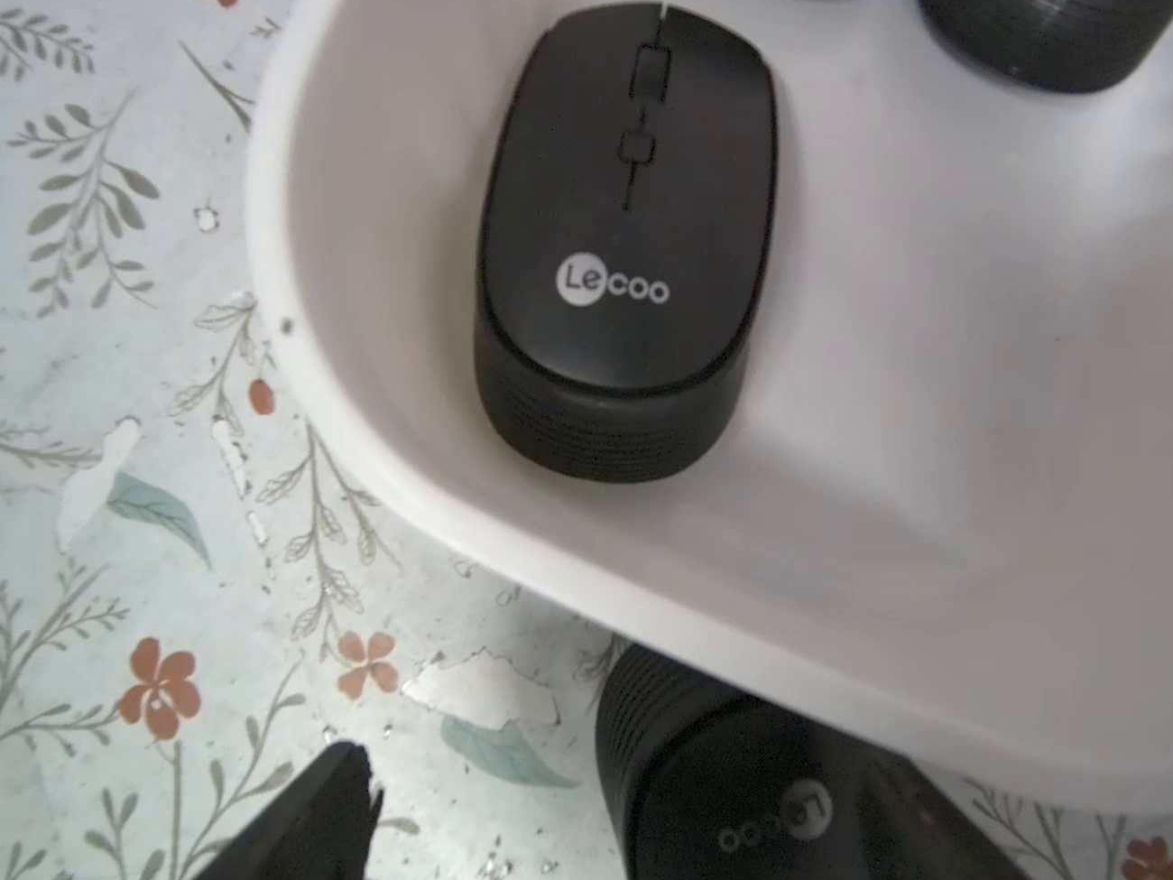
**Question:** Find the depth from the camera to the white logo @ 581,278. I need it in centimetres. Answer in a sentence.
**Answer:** The distance between the lens and the white logo @ 581,278 is 11.2 cm.

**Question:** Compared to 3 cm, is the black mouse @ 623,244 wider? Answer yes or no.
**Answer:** Yes

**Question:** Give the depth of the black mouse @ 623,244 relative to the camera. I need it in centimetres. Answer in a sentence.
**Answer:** Relative to the camera, the black mouse @ 623,244 sits at a depth of 11.3 cm.

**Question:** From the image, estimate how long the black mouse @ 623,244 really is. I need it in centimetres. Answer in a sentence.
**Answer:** Judging from the image, the black mouse @ 623,244 is about 9.7 cm long.

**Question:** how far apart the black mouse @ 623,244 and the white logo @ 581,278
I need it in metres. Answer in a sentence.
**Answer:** The real-world distance between the black mouse @ 623,244 and the white logo @ 581,278 is approximately 0.010 m.

